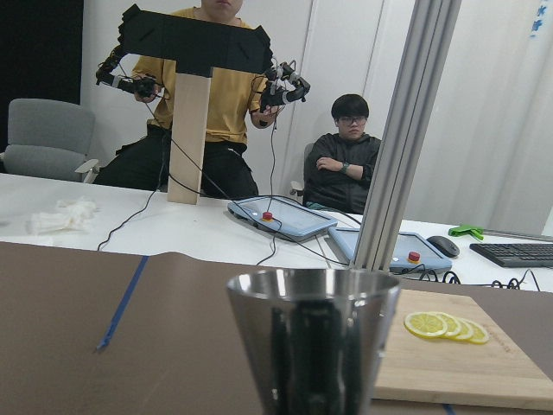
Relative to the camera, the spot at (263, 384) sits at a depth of 21.9 cm.
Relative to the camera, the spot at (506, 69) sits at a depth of 257.5 cm.
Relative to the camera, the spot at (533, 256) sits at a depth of 125.5 cm.
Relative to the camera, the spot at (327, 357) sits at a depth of 20.1 cm.
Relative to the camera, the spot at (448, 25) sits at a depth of 59.9 cm.
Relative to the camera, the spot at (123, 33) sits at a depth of 112.4 cm.
